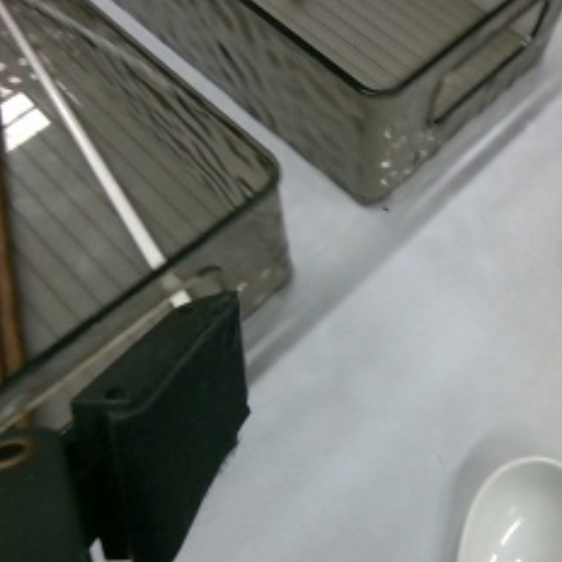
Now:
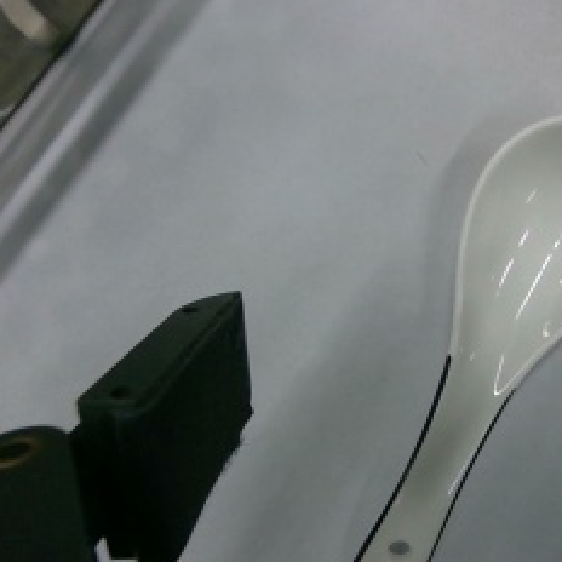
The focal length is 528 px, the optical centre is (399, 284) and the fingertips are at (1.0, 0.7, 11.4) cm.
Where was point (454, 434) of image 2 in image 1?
out of view
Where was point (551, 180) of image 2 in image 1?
[526, 500]
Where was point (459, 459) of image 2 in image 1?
out of view
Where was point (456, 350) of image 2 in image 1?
out of view
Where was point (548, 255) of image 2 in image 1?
[520, 556]
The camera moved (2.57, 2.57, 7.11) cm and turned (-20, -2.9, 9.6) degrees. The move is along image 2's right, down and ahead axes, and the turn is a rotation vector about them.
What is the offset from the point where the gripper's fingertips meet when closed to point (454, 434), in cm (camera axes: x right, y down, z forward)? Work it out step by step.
In image 1: out of view, so can't triangulate
Estimated depth ≈ 13.1 cm
Right of the camera = (x − centre x) × depth ÷ focal length = (454 − 399) × 13.1 ÷ 528 = 1.4 cm
Down from the camera = (y − centre y) × depth ÷ focal length = (434 − 284) × 13.1 ÷ 528 = 3.7 cm
Offset = (right, down, depth) − fingertips = (1.4, 3.7, 13.1) − (1.0, 0.7, 11.4) = (0.4, 3.0, 1.7) cm
Is that point where the fingertips would close? no
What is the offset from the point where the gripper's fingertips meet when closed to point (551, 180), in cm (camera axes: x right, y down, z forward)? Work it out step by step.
In image 1: (526, 500)
Lens distortion: small
Corrected for the turn = (526, 500) rotated by (20, 2.9, -9.6) degrees = (563, 283)
Shift in y = 283 − 180 = 103 px
Pixels from centre = 283 − 284 = -1 px
Depth = (focal length × move down − pixels from centre × move ahead) ÷ shift = (528 × 2.57 − (-1) × 7.11) ÷ 103 = (1356.96 − (-7.11)) ÷ 103 = 1364.07 ÷ 103 = 13.2 cm
Right of the camera = (x − centre x) × depth ÷ focal length = (551 − 399) × 13.2 ÷ 528 = 3.8 cm
Down from the camera = (y − centre y) × depth ÷ focal length = (180 − 284) × 13.2 ÷ 528 = -2.6 cm
Offset = (right, down, depth) − fingertips = (3.8, -2.6, 13.2) − (1.0, 0.7, 11.4) = (2.8, -3.3, 1.8) cm
Is that point where the fingertips would close? no
